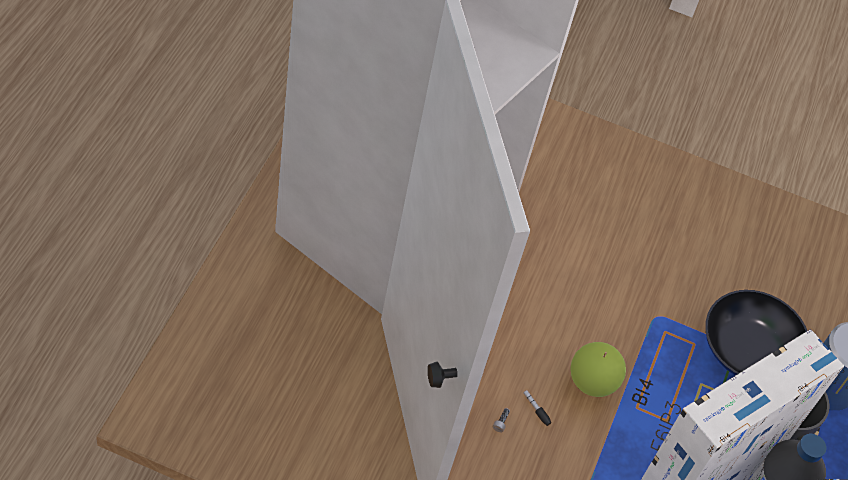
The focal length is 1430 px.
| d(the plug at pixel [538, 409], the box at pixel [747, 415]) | 0.35 metres |
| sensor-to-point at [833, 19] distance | 3.40 metres |
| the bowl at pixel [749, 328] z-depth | 1.92 metres |
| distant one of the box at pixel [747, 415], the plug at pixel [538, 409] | the plug |
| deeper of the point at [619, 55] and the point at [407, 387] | the point at [619, 55] |
